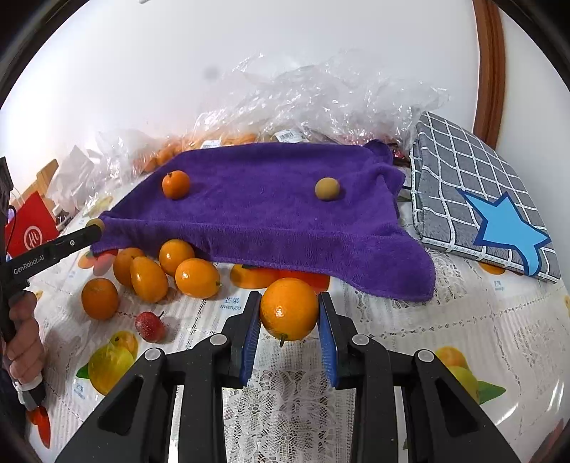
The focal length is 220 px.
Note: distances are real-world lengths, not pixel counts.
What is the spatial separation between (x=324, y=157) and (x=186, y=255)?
0.780 feet

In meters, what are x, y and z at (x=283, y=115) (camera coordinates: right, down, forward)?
(-0.008, -0.237, 0.365)

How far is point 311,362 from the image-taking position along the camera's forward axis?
12.2cm

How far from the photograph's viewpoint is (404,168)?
1.041 ft

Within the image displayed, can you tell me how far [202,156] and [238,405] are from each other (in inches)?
14.39

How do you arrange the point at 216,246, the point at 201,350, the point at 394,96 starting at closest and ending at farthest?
1. the point at 201,350
2. the point at 216,246
3. the point at 394,96

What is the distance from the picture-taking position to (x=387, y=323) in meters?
0.136

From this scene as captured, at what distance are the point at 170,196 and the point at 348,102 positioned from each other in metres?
0.323

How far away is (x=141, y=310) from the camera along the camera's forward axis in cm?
15.5

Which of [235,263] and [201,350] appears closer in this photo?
[201,350]

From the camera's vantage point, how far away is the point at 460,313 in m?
0.128

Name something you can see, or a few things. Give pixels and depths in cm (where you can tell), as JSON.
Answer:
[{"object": "blue star", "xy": [479, 202]}, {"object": "small red fruit", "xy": [149, 325], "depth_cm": 12.7}, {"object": "orange kumquat-like fruit", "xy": [289, 309], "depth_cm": 9.9}]

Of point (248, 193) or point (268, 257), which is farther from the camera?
point (248, 193)

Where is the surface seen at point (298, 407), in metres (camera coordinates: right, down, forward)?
(0.006, 0.095, 0.101)

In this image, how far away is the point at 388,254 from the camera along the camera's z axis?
0.142 meters

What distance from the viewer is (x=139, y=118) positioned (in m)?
0.430

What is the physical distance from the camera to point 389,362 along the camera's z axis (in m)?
0.061

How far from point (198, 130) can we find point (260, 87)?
0.160m
